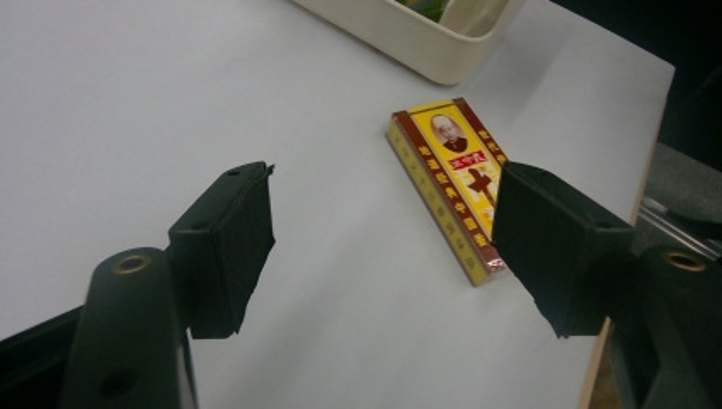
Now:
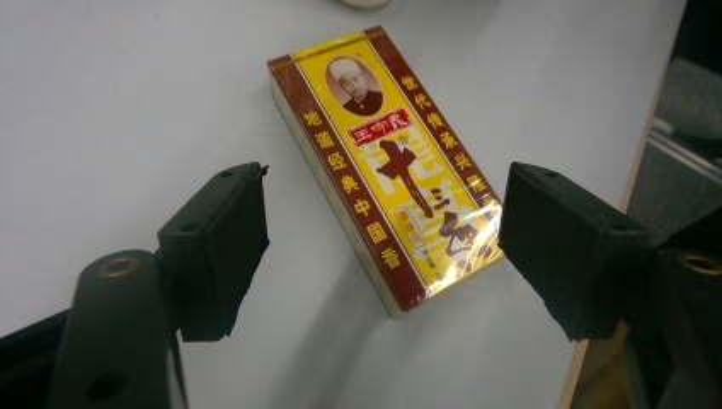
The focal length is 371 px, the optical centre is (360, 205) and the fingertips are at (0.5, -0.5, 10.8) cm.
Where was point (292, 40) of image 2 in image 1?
[395, 102]
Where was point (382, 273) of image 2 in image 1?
[474, 250]
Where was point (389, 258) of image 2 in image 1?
[478, 240]
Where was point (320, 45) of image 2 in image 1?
[426, 106]
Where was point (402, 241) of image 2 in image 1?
[487, 230]
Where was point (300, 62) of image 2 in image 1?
[413, 115]
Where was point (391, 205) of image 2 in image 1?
[478, 208]
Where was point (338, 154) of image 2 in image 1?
[442, 174]
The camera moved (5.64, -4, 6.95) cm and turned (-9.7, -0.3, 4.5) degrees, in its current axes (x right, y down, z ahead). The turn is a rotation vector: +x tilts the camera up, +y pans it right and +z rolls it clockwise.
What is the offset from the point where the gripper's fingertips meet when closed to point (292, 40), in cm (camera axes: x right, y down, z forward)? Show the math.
Match in image 1: (395, 102)
Lens distortion: small
Without the rotation = (395, 102) rotated by (9.7, 0.3, -4.5) degrees = (388, 28)
Disparity in x = 388 - 292 = 96 px
Pixels from centre = 388 - 360 = 28 px
Depth = (focal length * move right - pixels from centre * move ahead) / disparity = (371 * 5.64 - 28 * 6.95) / 96 = (2092.44 - 194.6) / 96 = 1897.84 / 96 = 19.8 cm
Right of the camera = (x - centre x) * depth / focal length = (292 - 360) * 19.8 / 371 = -3.6 cm
Down from the camera = (y - centre y) * depth / focal length = (40 - 205) * 19.8 / 371 = -8.8 cm
Offset = (right, down, depth) - fingertips = (-3.6, -8.8, 19.8) - (0.5, -0.5, 10.8) = (-4.1, -8.3, 9.0) cm
Would closing now pinch that exact spot? no
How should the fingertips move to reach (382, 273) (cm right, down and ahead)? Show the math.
Match in image 1: (474, 250)
Lens distortion: small
Without the rotation = (474, 250) rotated by (9.7, 0.3, -4.5) degrees = (476, 178)
Disparity in y = 178 - 273 = -95 px
Pixels from centre = 178 - 205 = -27 px
Depth = (focal length * move down - pixels from centre * move ahead) / disparity = (371 * (-4) - (-27) * 6.95) / (-95) = (-1484 - (-187.65)) / (-95) = -1296.35 / (-95) = 13.6 cm
Right of the camera = (x - centre x) * depth / focal length = (382 - 360) * 13.6 / 371 = 0.8 cm
Down from the camera = (y - centre y) * depth / focal length = (273 - 205) * 13.6 / 371 = 2.5 cm
Offset = (right, down, depth) - fingertips = (0.8, 2.5, 13.6) - (0.5, -0.5, 10.8) = (0.3, 3.0, 2.8) cm
Would closing now pinch that exact spot? no
